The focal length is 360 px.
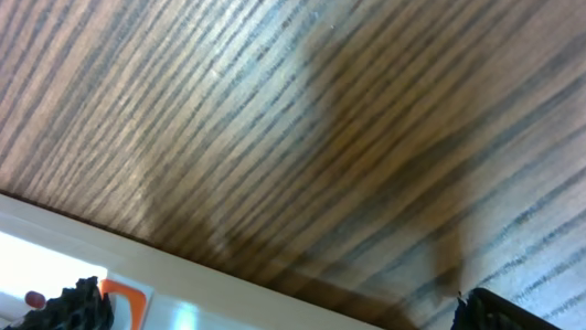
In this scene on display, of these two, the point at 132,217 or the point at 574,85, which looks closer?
the point at 574,85

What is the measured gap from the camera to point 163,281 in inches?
4.03

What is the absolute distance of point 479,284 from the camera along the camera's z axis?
10.1cm

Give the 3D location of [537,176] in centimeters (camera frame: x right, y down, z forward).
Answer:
(6.2, 0.3, 9.0)

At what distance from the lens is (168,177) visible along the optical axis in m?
0.109

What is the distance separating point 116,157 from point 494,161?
0.355ft

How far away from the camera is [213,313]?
0.097 meters

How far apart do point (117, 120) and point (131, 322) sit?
0.058 m

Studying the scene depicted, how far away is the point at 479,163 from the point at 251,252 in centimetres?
7.0

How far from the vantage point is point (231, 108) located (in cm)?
10.0

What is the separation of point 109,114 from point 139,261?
0.148ft

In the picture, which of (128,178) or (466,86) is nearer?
(466,86)

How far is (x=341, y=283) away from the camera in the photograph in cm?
10.9

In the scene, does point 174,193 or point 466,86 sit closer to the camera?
point 466,86

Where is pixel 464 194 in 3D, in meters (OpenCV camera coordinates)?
(0.045, 0.008, 0.095)

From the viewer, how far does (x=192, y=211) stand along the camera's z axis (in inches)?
4.37

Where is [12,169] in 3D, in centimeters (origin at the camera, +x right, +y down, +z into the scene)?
(-9.5, 0.1, 12.0)

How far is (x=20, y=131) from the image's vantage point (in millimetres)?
115

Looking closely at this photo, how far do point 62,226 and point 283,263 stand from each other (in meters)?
0.072

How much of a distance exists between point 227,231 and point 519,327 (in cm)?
7.8

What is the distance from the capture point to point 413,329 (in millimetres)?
109
